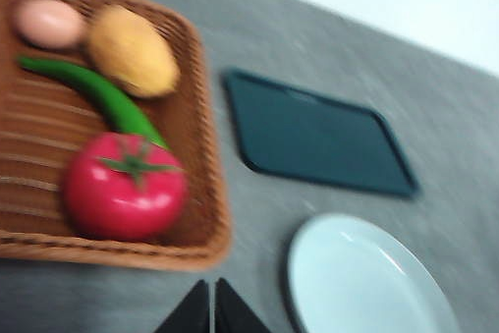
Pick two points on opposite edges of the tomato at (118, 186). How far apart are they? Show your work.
Actual size ≈ 8.0 cm
Opposite edges: (64, 182), (186, 191)
Apparent size = sqrt((186 - 64)^2 + (191 - 182)^2) = 122 px
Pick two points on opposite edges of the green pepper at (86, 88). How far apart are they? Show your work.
Actual size ≈ 12.6 cm
Opposite edges: (42, 59), (161, 137)
Apparent size = sqrt((161 - 42)^2 + (137 - 59)^2) = 142 px
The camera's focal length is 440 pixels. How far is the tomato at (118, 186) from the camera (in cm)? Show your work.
Depth = focal length * actual size / apparent size = 440 * 8.0 / 122 = 28.9 cm
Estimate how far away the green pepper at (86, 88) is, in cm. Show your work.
Depth = focal length * actual size / apparent size = 440 * 12.6 / 142 = 39.0 cm
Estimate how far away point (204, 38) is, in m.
0.574
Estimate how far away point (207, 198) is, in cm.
33.3
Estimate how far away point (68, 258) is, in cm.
25.3
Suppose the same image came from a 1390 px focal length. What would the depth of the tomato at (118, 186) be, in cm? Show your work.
Depth = focal length * actual size / apparent size = 1390 * 8.0 / 122 = 91.1 cm
